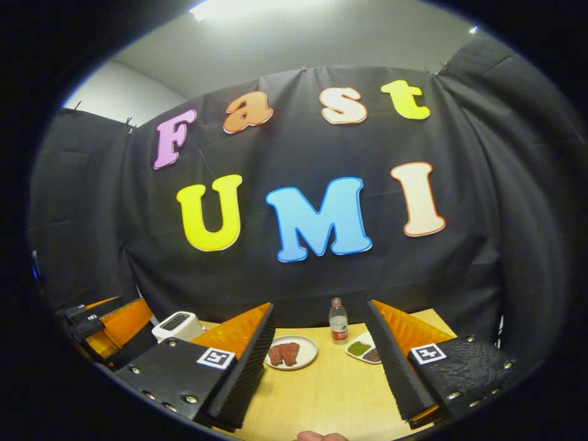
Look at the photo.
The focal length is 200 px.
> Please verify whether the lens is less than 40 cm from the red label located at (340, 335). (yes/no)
no
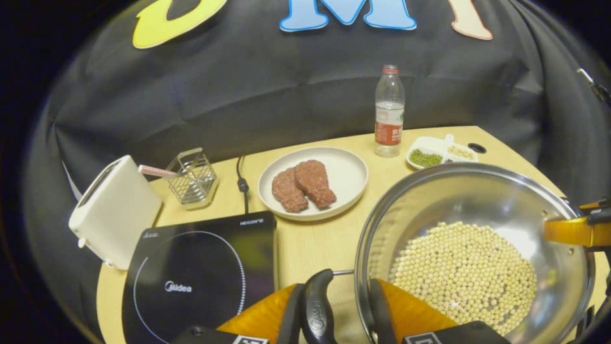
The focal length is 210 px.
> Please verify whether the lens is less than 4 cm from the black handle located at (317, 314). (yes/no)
no
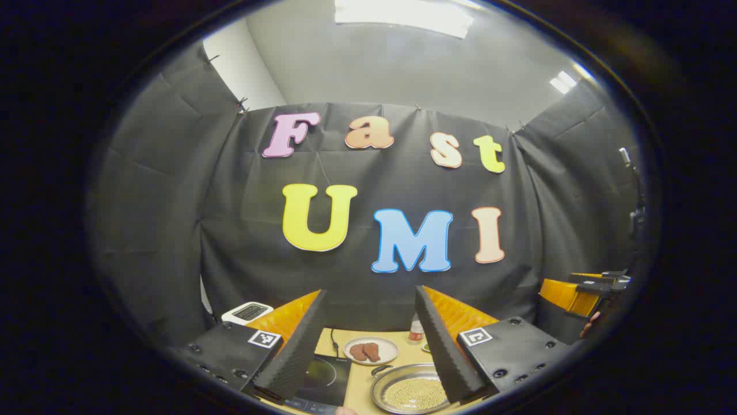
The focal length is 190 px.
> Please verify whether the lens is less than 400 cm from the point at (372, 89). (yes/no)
yes
